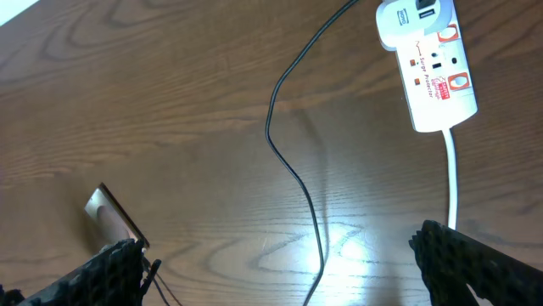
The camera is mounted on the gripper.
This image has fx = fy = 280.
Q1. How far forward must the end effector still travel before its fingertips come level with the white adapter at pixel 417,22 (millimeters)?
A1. 235 mm

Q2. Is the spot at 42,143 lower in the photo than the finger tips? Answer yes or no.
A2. no

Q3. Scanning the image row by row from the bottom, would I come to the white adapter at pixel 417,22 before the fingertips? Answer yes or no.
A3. no

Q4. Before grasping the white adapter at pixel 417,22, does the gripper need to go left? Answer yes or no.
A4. no

